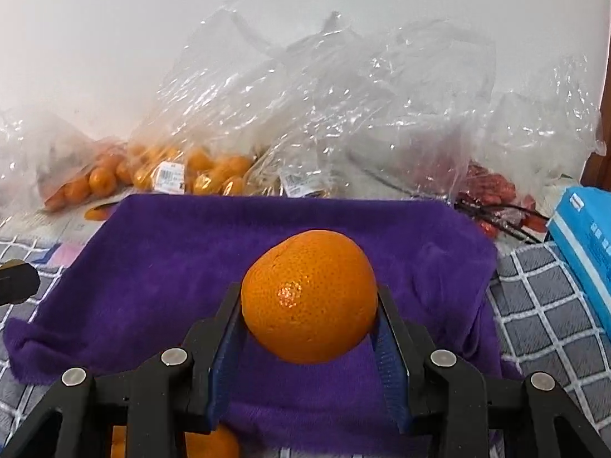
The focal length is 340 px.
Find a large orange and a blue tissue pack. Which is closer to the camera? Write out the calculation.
Large orange: pixel (309, 292), depth ≈ 8.9 cm
Blue tissue pack: pixel (597, 216), depth ≈ 22.3 cm
Depths: 8.9 < 22.3
Closer to the camera: large orange
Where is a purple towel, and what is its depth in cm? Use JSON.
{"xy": [158, 269], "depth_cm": 29.0}
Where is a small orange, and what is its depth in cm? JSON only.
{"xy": [214, 455], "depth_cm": 14.0}
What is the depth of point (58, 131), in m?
0.332
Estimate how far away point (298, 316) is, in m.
0.087
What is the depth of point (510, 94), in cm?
39.8
